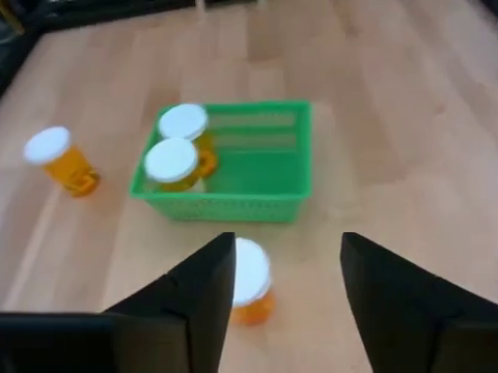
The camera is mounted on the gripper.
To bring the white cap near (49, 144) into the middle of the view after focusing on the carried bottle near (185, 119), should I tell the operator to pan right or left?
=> left
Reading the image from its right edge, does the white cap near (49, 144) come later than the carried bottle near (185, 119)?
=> yes
